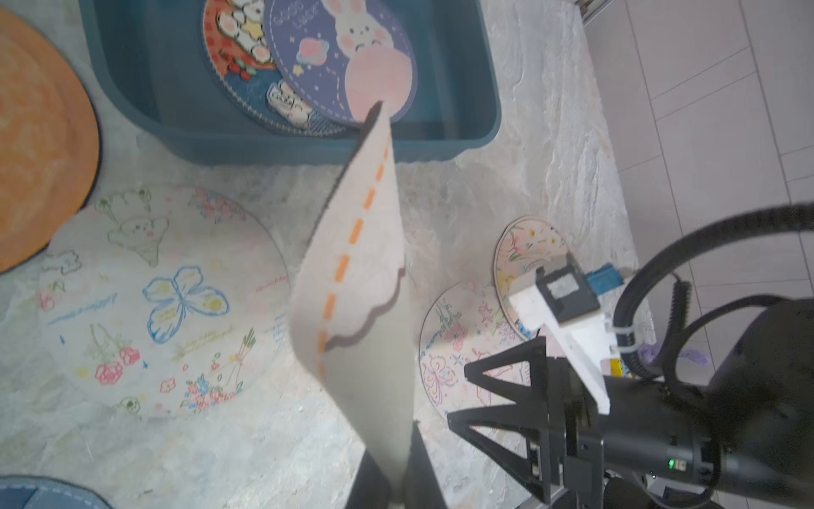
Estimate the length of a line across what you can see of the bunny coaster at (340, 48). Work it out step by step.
True size ≈ 15.9 cm
Opposite edges: (277, 62), (415, 62)
Size in the image = 415 − 277 = 138 px
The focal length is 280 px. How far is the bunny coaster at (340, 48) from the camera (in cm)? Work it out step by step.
Depth = focal length × true size ÷ size in the image = 280 × 15.9 ÷ 138 = 32.3 cm
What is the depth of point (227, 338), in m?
0.246
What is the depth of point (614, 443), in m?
0.178
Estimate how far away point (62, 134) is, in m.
0.211
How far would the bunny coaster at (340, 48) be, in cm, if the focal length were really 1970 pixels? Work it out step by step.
Depth = focal length × true size ÷ size in the image = 1970 × 15.9 ÷ 138 = 227.0 cm
